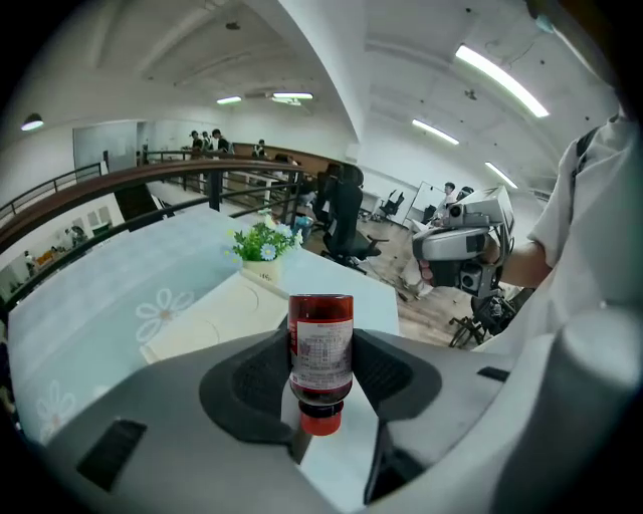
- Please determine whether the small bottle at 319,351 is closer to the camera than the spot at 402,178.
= Yep.
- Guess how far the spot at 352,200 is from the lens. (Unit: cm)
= 125.7
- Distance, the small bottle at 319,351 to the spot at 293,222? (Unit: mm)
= 2192
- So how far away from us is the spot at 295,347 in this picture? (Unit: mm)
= 85
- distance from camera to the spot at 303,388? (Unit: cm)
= 8.1
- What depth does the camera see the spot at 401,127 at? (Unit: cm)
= 336.0
